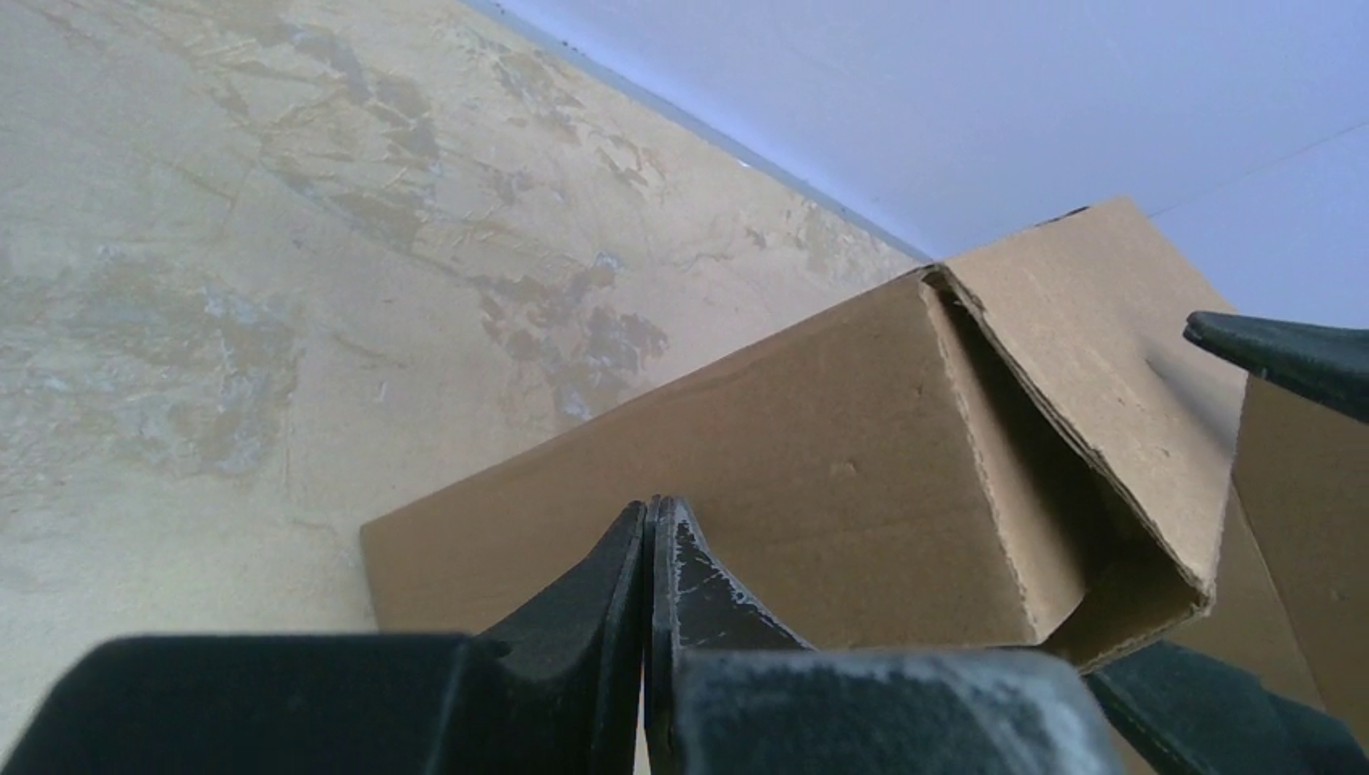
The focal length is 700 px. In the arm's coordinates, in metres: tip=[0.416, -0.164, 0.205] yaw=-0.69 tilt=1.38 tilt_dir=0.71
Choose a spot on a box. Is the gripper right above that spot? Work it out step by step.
Box: at (948, 459)
Going straight down, the gripper lands at: (657, 507)
Gap right in the image: about 0.006 m
Gap up in the image: about -0.007 m (measured parallel to the ground, though from here the point appears above the landing spot)
Image right, in the arm's axes = (cos(yaw), sin(yaw)) = (cos(-0.69), sin(-0.69)) = (0.771, -0.637)
Image up, in the arm's axes = (-sin(yaw), cos(yaw)) = (0.637, 0.771)
Move = gap right * image right + gap up * image up = 0.006 * (0.771, -0.637) + (-0.007) * (0.637, 0.771) = (0.000, -0.009) m
New position = tip + move = (0.416, -0.164) + (0.000, -0.009) = (0.416, -0.173) m
Distance to move = sqrt(0.000^2 + (-0.009)^2) = 0.009 m
Lined up (within 0.02 m)? 0.009 < 0.02, so yes
